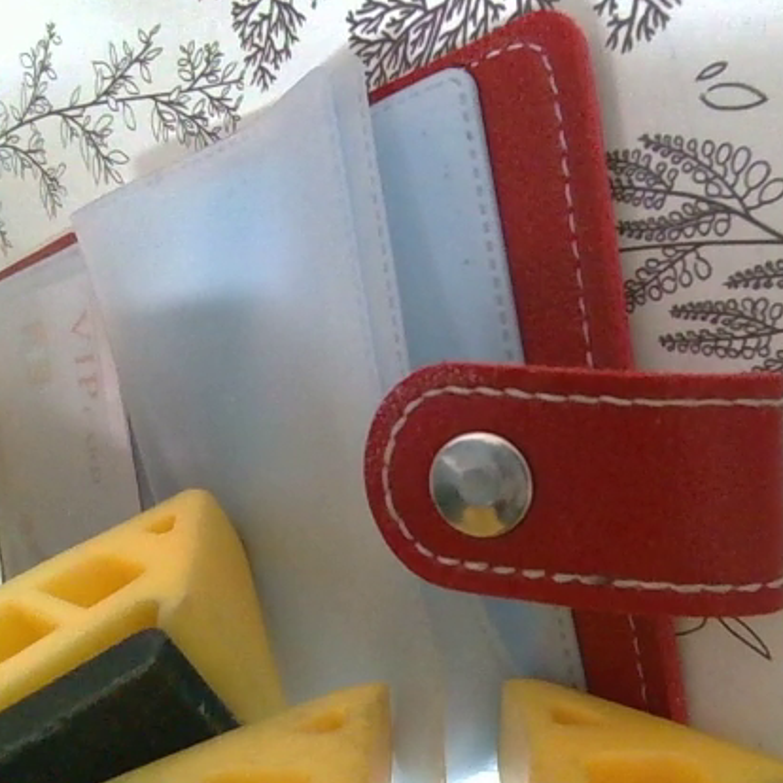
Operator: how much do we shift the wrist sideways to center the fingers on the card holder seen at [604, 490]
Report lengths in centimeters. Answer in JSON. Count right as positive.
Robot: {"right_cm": 1.5}
